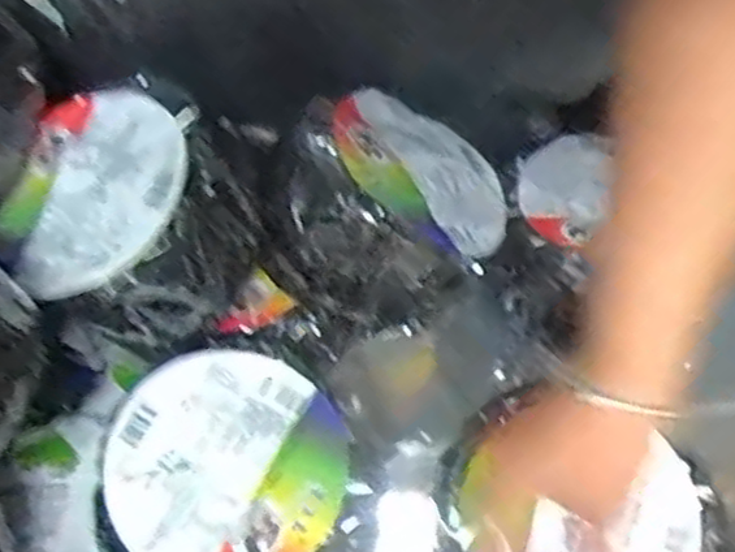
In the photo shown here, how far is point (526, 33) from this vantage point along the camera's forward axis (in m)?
0.638

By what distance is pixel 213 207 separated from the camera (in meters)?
0.551

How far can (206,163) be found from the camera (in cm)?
55.0

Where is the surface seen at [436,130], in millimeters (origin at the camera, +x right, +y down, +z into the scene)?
(53, -113, 677)

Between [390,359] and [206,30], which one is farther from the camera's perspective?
[390,359]

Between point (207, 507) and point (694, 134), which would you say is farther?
point (207, 507)

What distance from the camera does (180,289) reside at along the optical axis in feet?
1.814

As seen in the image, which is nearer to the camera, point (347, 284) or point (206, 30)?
point (347, 284)

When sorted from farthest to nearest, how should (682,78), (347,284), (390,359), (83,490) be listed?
(390,359)
(83,490)
(347,284)
(682,78)

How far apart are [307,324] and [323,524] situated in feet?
0.532

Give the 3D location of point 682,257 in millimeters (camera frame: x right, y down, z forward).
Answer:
(120, -7, 332)

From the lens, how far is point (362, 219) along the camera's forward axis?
568 mm

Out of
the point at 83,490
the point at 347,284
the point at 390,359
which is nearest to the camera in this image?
the point at 347,284

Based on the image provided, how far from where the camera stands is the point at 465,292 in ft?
2.000

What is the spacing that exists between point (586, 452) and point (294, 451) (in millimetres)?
219

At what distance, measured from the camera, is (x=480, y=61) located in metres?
0.656

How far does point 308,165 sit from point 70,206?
0.512 feet

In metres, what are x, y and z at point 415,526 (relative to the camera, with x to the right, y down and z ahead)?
(0.037, 0.194, 0.677)

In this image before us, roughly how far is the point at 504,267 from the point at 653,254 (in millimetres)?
308

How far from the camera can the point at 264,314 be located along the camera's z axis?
64.3 cm

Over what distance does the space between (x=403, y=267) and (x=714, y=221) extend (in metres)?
0.279

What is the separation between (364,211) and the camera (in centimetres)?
57.0

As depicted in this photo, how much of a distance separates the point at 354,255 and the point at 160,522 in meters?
0.206
